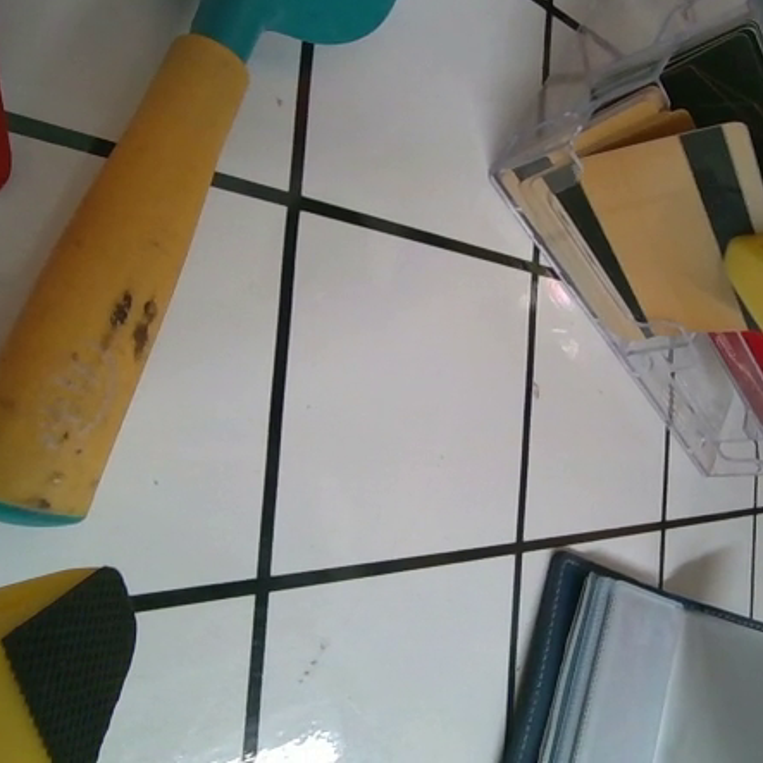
[request] Suppose a grasp at the current spot misses the yellow wooden handle seen at (92, 298). Seen from the camera, which side of the empty grasp is the yellow wooden handle seen at (92, 298) on, left or right?
[reply] left
[request] If someone at the camera is told to take the rightmost of the two, which do they pick, the tan credit card seen at (660, 221) or the yellow wooden handle seen at (92, 298)?
[reply] the tan credit card
[request] If a torch held at the camera lights two identical objects, which ends up lit more strongly, the yellow wooden handle seen at (92, 298) or the tan credit card seen at (660, 221)?
[reply] the yellow wooden handle
[request] Which edge of the photo, right or left, is the tan credit card seen at (660, 221) farther from?
[reply] left
